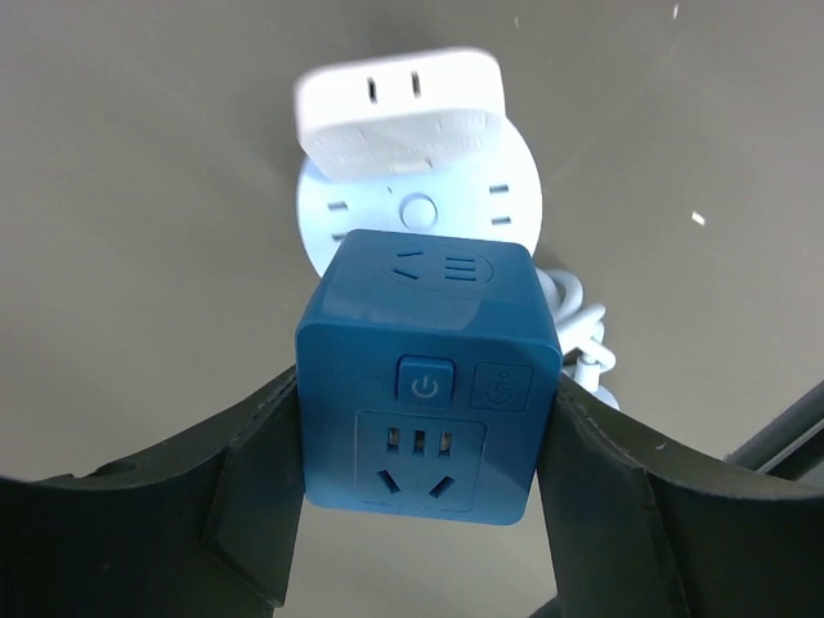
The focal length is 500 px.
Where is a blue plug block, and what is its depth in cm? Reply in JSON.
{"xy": [430, 353], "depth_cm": 10.7}
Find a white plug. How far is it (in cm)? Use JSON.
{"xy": [428, 110], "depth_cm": 14.1}
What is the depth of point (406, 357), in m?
0.108
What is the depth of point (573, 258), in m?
0.242
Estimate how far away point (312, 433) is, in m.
0.119
